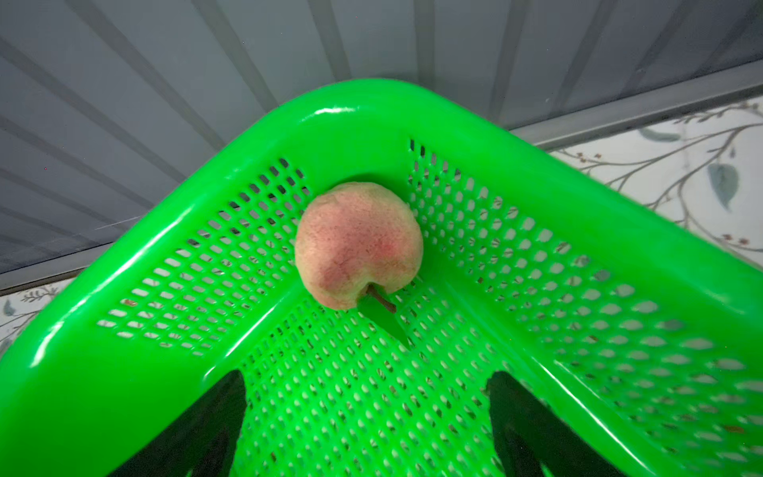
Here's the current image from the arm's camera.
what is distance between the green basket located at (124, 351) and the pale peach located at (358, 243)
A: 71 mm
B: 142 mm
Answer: B
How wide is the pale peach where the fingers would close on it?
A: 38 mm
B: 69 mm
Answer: B
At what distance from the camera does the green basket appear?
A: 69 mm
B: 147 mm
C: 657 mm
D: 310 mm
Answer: B
